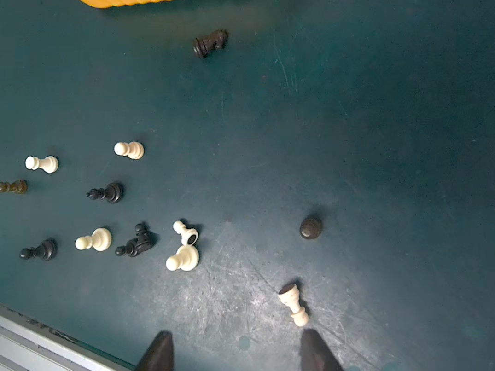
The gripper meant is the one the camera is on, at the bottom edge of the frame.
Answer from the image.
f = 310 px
Input: How far must you still advance to be level with the black knight located at (209,43), in metres?
Output: 0.240 m or so.
Input: Does the dark brown pawn located at (311,227) appear on the left or right relative to the tool tip?
Output: Right for the dark brown pawn located at (311,227).
Input: How much left-right adjustment before the fingers are lined up with the toppled cream pawn located at (291,304), in metres?
Output: 0.049 m right, more or less.
Input: Based on the hand-eye camera, up or down to aim at the black knight located at (209,43)?
Output: Camera frame says up.
Input: Would a 0.053 m advance of the TCP along its approach vector fall short of the dark brown pawn located at (311,227)? Write 1 for yes and 0 for no.
Output: 1
